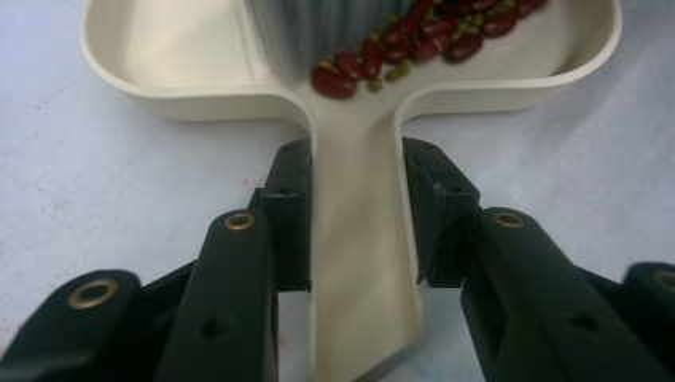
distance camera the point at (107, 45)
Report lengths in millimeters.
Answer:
113
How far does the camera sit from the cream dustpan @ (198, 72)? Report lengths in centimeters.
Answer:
12.2
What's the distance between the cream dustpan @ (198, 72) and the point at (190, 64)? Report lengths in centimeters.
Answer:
0.5
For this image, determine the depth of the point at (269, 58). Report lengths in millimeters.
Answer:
122
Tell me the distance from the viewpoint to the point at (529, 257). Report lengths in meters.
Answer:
0.059
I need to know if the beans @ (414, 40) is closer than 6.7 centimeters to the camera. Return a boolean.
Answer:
false
